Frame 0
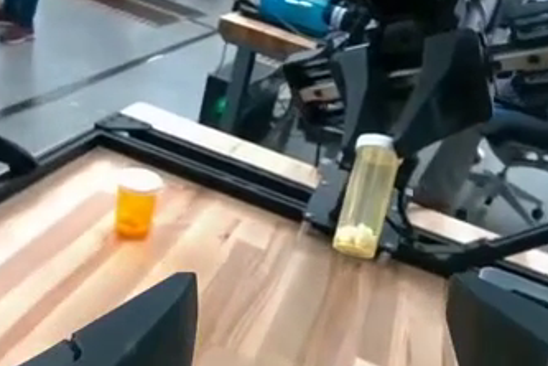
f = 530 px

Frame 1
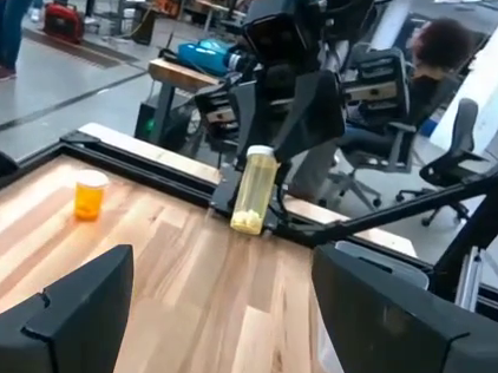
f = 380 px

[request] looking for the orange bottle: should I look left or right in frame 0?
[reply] left
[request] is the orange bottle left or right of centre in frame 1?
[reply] left
